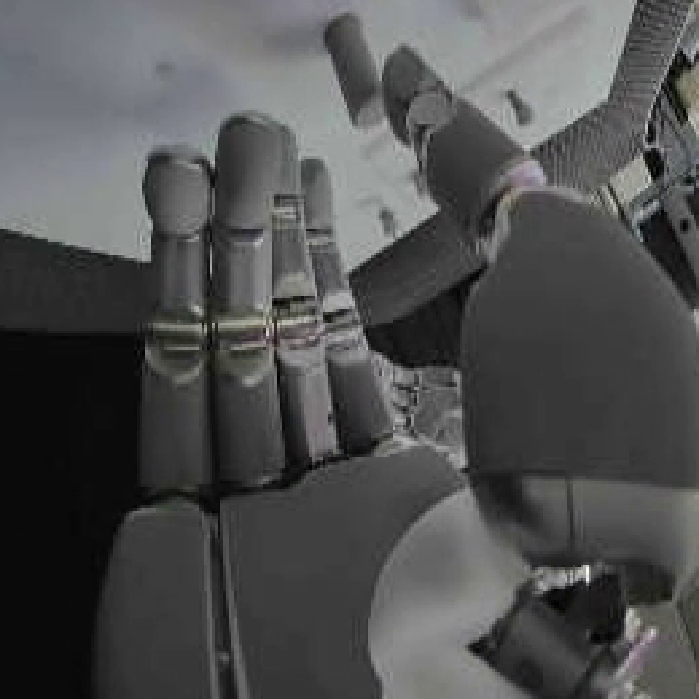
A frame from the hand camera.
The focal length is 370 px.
### What's the length of the vector from the small dark peg near <350, 63> to point <579, 22>? (in cm) Digits only.
17.6

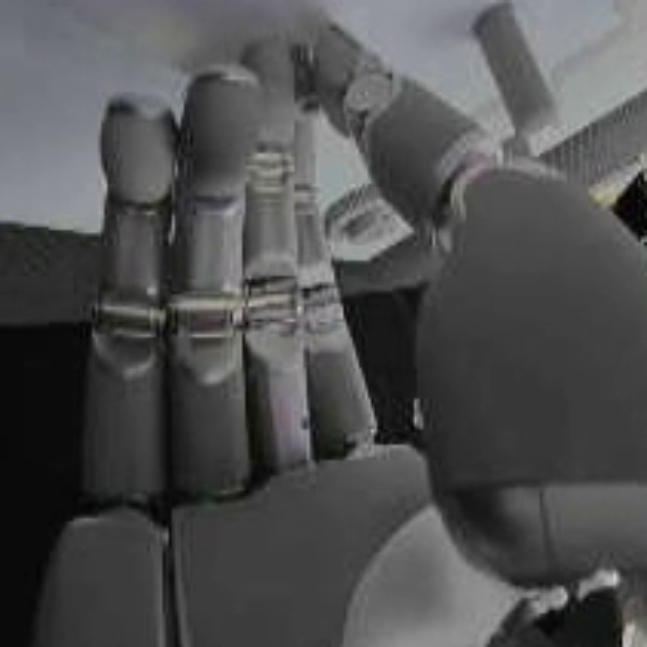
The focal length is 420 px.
### What's the length of the vector from point <133, 271> to the peg near <513, 72>? (in cm) Digits only.
11.9

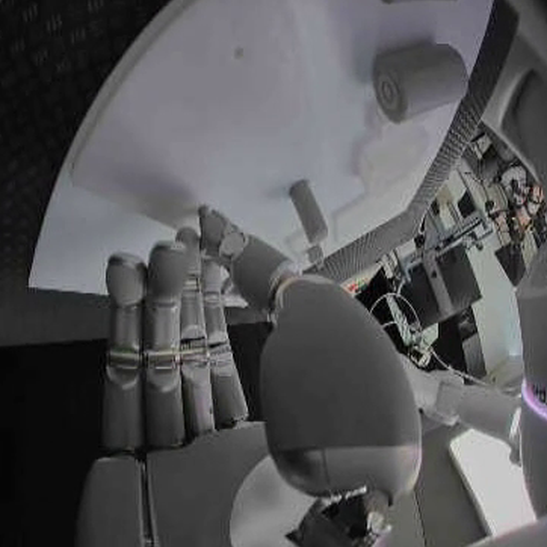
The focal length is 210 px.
### What's the length of the vector from point <327, 120> to the short peg near <304, 210>? (in cm) Digits only.
5.3

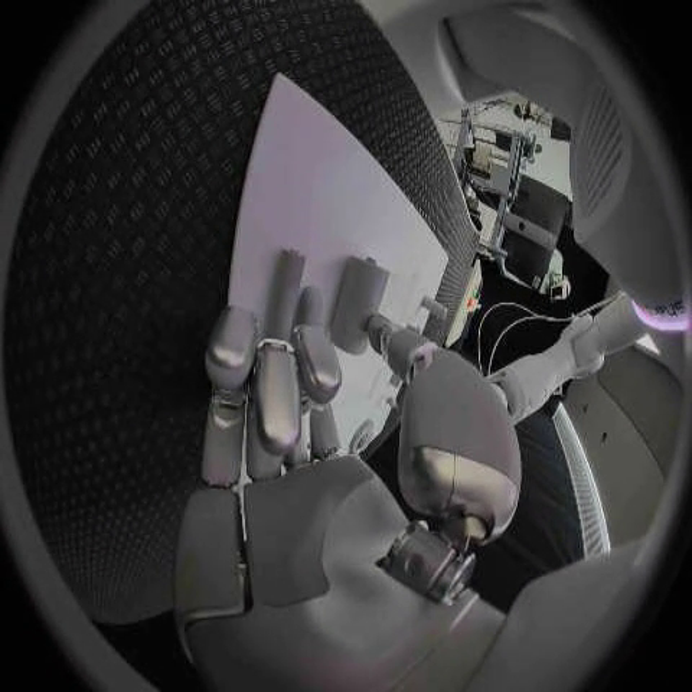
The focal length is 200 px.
### What's the length of the vector from point <180, 427> to the block near <358, 296>? (in cm) Digits only.
14.6

